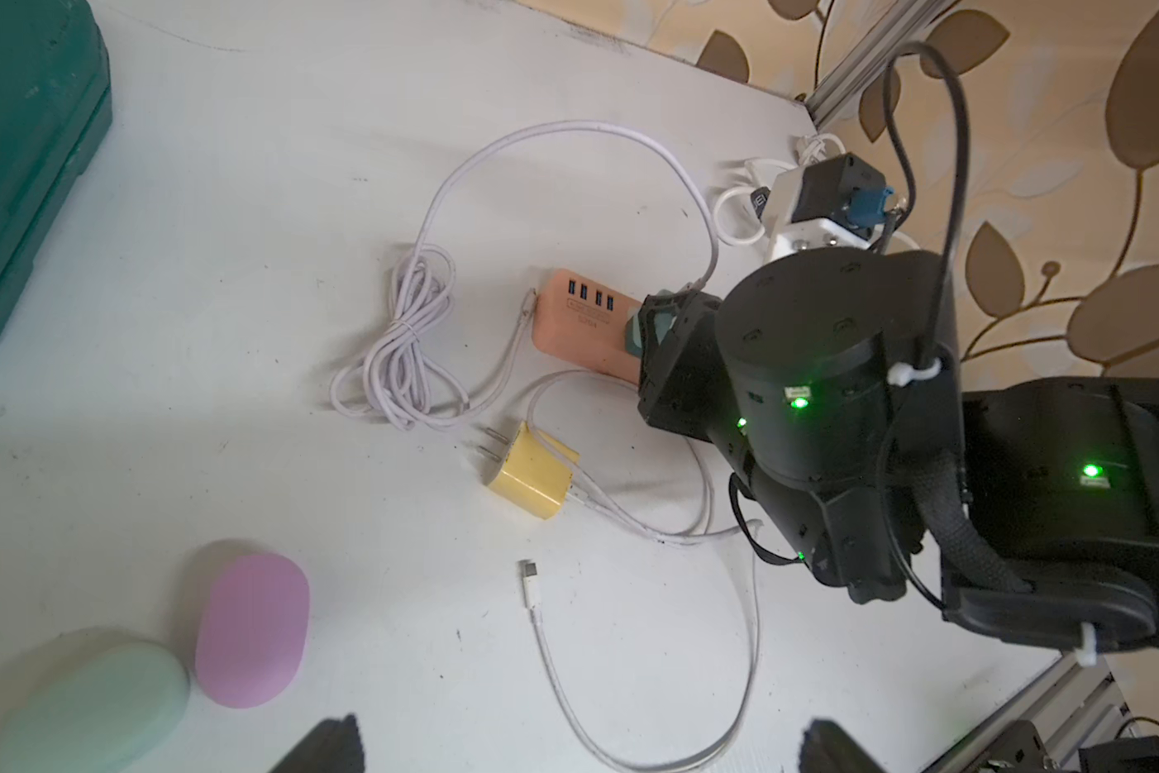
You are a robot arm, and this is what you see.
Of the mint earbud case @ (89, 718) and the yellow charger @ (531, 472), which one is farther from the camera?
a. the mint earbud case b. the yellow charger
b
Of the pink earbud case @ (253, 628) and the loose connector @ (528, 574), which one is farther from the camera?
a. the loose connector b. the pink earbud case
a
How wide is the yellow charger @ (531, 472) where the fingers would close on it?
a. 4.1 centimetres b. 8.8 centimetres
a
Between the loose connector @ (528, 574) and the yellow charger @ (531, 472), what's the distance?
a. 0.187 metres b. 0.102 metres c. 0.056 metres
c
